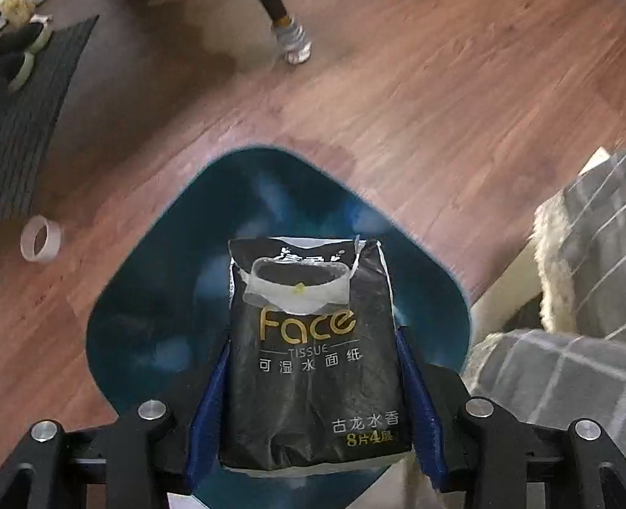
1. Which is further into the scene, the spot at 104,231 or the spot at 237,179?
the spot at 104,231
2. How far back from the lens is the spot at 98,365? No need to be exact. Say it as you would aloud.
twenty-four centimetres
3. So how far away from us is the spot at 76,74 in this picture? No need to be exact. Say it as you would aloud.
sixty-nine centimetres
4. How far away from the viewer does the spot at 130,143 sit? No need to be exact. Say it as you would aloud.
sixty-one centimetres
5. Estimate how far from the lens the spot at 195,473 is. No need to be exact. Say it as you would aloud.
seven centimetres
